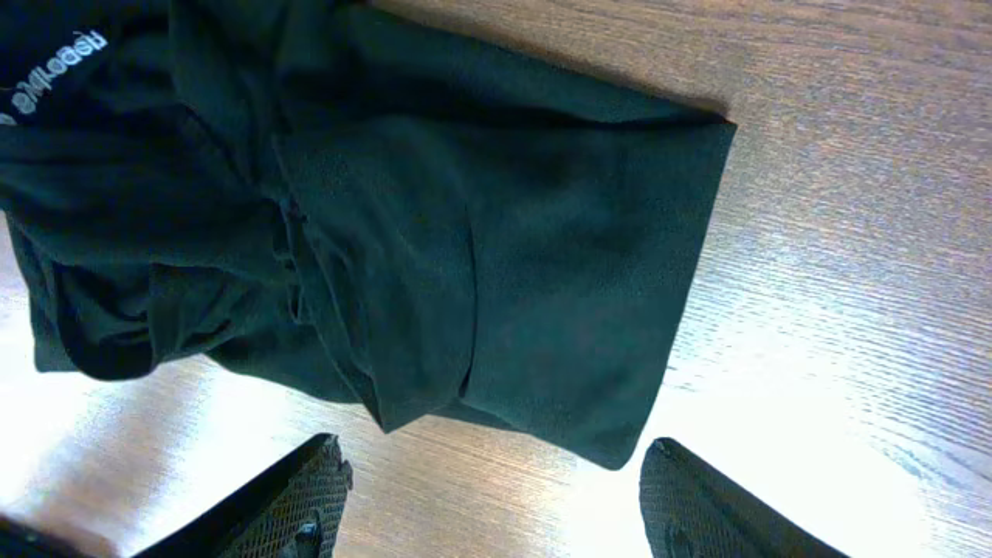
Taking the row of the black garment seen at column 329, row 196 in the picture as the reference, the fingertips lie below it.
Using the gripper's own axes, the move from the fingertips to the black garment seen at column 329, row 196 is 0.068 m to the left, 0.015 m up and 0.132 m forward.
